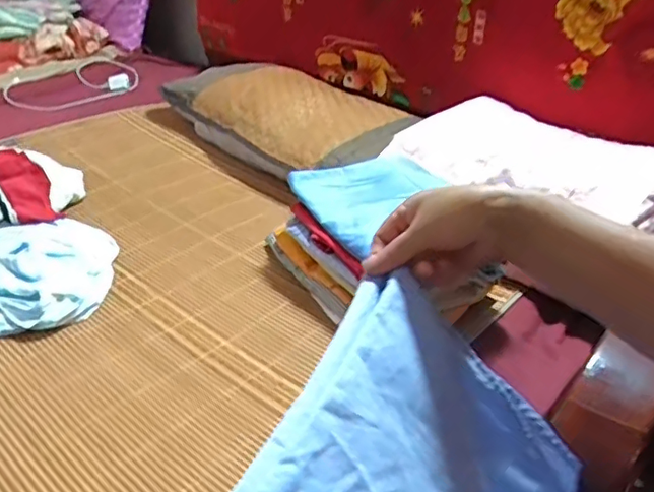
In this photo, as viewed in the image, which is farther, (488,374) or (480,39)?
(480,39)

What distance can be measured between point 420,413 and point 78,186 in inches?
30.61

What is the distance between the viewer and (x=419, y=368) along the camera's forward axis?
448mm

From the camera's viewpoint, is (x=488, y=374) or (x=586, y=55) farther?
(x=586, y=55)

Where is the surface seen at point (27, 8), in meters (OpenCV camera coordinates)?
(-0.806, -0.639, 1.567)

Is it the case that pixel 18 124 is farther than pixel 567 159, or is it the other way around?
pixel 18 124

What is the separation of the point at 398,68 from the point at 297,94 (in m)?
0.226

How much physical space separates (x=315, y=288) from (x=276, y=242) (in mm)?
121

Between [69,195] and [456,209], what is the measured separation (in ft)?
2.449

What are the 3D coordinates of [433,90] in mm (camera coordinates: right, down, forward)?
(217, -317, 1191)

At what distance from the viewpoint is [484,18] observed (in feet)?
3.490

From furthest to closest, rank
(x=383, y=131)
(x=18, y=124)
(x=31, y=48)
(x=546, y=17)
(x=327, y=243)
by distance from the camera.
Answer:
(x=31, y=48)
(x=18, y=124)
(x=383, y=131)
(x=546, y=17)
(x=327, y=243)

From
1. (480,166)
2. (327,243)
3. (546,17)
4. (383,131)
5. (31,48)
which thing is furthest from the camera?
(31,48)

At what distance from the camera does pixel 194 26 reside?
1.690 metres

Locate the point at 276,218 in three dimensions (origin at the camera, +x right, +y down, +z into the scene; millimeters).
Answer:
(-82, -45, 944)

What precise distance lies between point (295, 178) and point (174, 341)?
0.274 metres

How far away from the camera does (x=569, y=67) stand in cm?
96.9

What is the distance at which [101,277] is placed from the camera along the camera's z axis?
775 millimetres

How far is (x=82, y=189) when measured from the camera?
0.992 meters

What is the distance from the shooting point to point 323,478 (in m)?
0.346

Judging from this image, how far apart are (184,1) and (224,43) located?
251 millimetres

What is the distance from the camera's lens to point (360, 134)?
104.1 cm

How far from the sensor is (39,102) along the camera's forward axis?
4.481ft
